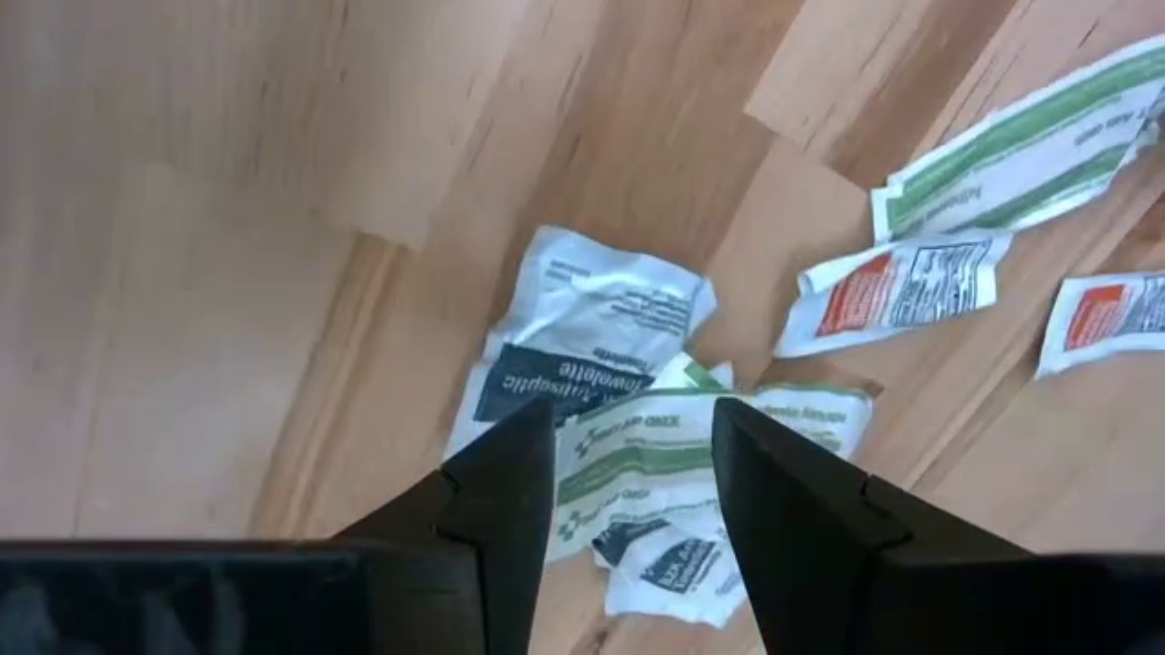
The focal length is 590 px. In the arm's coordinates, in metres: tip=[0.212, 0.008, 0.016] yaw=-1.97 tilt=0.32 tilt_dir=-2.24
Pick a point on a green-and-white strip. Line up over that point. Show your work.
Green-and-white strip: at (641, 437)
Spot straight below the gripper: (609, 390)
Offset right in the image ~ 0.007 m
Offset up in the image ~ -0.012 m
Image right, in the arm's axes = (cos(yaw), sin(yaw)) = (cos(-1.97), sin(-1.97)) = (-0.389, -0.921)
Image up, in the arm's axes = (-sin(yaw), cos(yaw)) = (0.921, -0.389)
Move = offset right * image right + offset up * image up = 0.007 * (-0.389, -0.921) + (-0.012) * (0.921, -0.389) = (-0.014, -0.002) m
New position = tip + move = (0.212, 0.008) + (-0.014, -0.002) = (0.198, 0.006) m
Length of the move = sqrt((-0.014)**2 + (-0.002)**2) = 0.014 m
Lined up before moving (within 0.02 m)? 0.014 < 0.02, so yes
